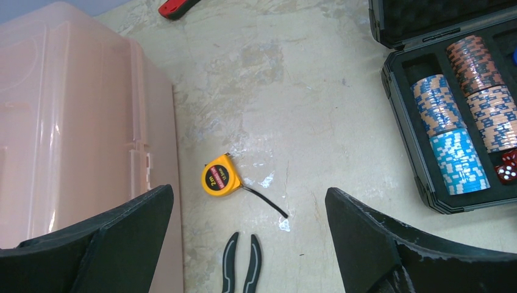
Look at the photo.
Projected onto the approach axis, the distance from the fingertips to the tape measure at (221,182) comes to 15 centimetres.
Projected onto the approach axis, the distance from the fingertips to the red die at (505,169) comes to 9 centimetres.
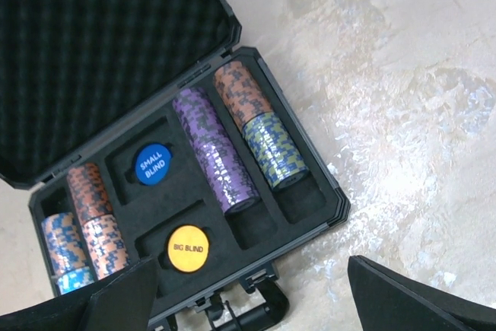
Projected onto the approach axis, the distance from the fingertips to the yellow disc comes to 13 centimetres.
Projected onto the approach axis, the distance from the fingertips to the black case at (54,92) comes to 26 centimetres.
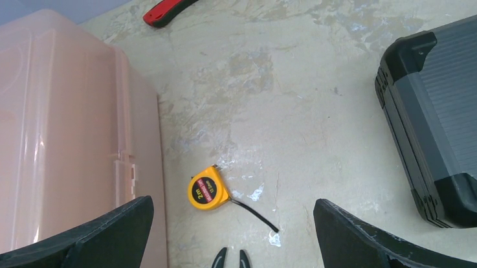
Projected onto the approach axis, the distance from the fingertips to the tape measure at (208,192) comes to 15 centimetres.
